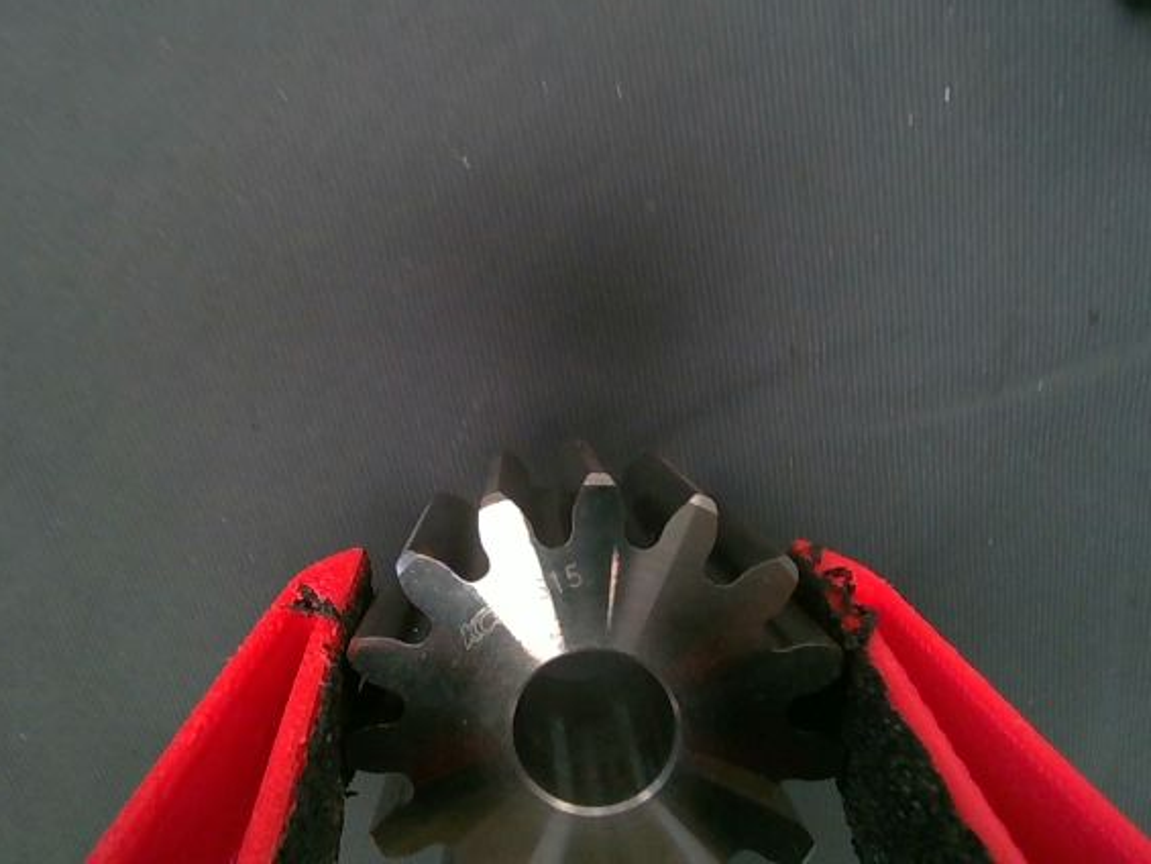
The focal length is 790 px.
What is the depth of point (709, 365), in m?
0.139
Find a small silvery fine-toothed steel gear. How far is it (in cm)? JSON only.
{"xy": [583, 665], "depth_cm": 7.6}
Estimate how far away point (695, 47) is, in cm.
12.6
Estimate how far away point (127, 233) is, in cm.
12.7
